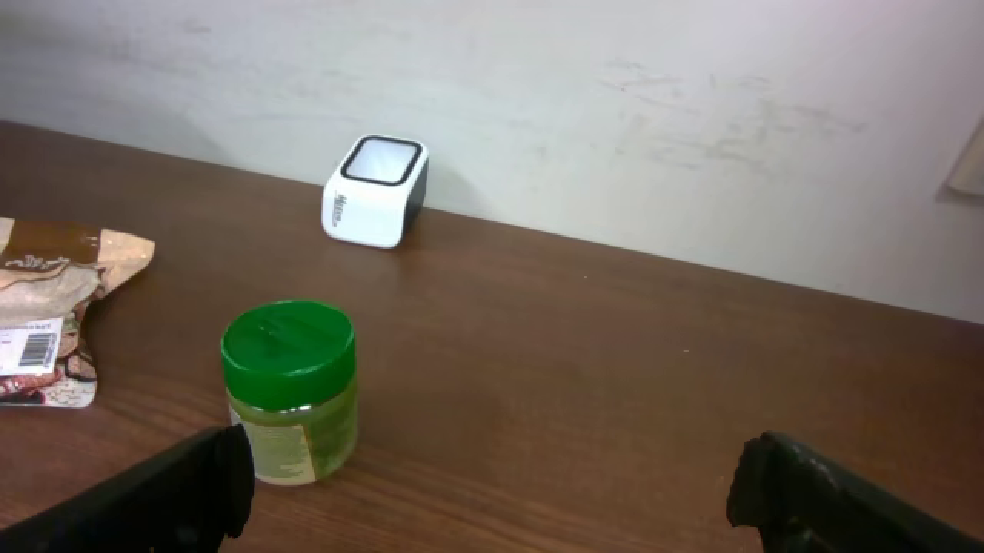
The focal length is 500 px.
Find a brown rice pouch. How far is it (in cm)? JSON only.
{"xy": [66, 260], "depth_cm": 41.4}
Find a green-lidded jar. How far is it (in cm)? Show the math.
Location: (288, 340)
Opposite edges: (286, 301), (293, 484)
Size in pixels = √((293 − 286)² + (484 − 301)²) = 183 px
Real size ≈ 10.0 cm
Depth = focal length × real size / size in pixels = 500 × 10.0 / 183 = 27.3 cm
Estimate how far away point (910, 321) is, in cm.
54.7
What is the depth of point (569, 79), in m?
0.55
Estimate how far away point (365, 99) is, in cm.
61.1
